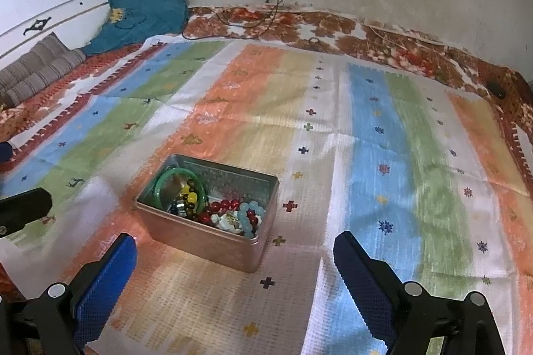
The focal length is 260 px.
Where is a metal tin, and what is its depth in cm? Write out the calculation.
Position in the image: (227, 182)
Endpoints: (191, 253), (218, 163)
Size in the image = √((218 − 191)² + (253 − 163)²) = 94 px
Real size ≈ 11.1 cm
Distance from the camera = focal length × real size ÷ size in the image = 260 × 11.1 ÷ 94 = 30.7 cm
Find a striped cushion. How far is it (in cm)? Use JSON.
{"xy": [68, 61], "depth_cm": 72.7}
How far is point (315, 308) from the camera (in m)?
0.222
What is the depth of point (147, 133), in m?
0.454
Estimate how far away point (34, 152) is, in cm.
42.4
